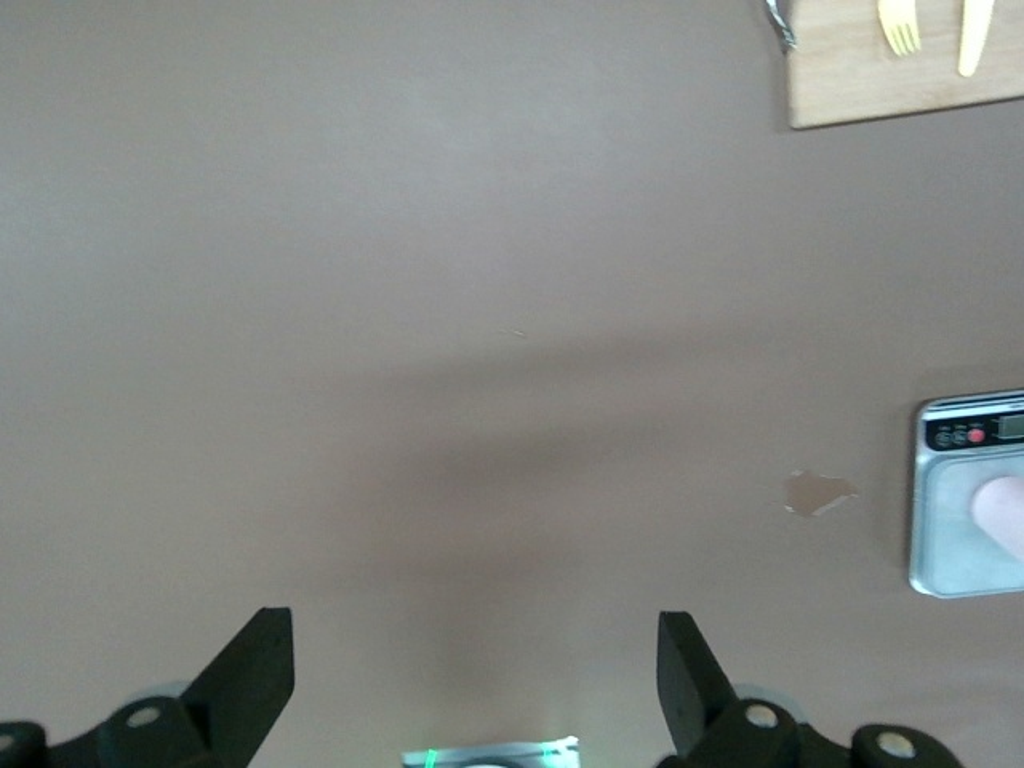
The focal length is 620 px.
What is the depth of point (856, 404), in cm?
58.5
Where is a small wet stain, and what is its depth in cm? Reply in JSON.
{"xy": [812, 495], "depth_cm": 60.8}
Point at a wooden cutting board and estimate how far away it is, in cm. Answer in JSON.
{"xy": [848, 79], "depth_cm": 50.9}
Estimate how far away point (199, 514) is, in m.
0.614
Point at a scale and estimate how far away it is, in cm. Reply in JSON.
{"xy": [968, 468], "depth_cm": 56.6}
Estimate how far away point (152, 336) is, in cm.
56.8
